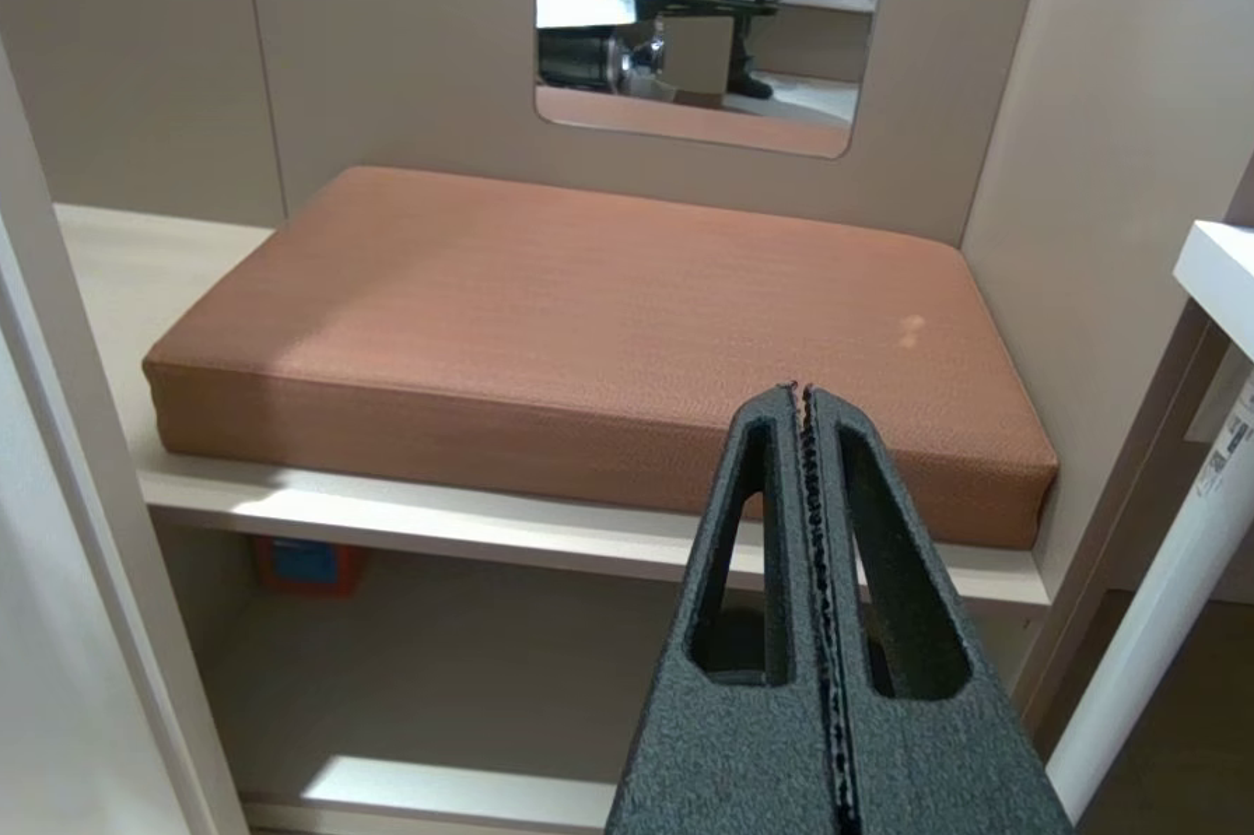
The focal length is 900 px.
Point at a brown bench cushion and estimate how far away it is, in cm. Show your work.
Position in the image: (595, 308)
Edge pixels: (197, 301), (1027, 397)
Apparent size = √((1027 - 197)² + (397 - 301)²) = 836 px
Actual size ≈ 64.5 cm
Depth = focal length × actual size / apparent size = 900 × 64.5 / 836 = 69.4 cm
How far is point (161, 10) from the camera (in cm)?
87.9
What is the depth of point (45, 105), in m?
0.934
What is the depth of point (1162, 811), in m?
1.011
